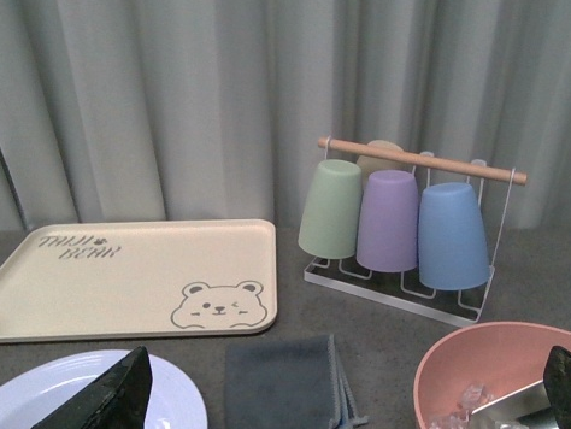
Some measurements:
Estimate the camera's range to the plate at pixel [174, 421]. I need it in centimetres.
42.2 centimetres

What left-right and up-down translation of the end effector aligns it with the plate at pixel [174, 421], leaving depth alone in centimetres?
Left: 11.9 centimetres, then down: 27.1 centimetres

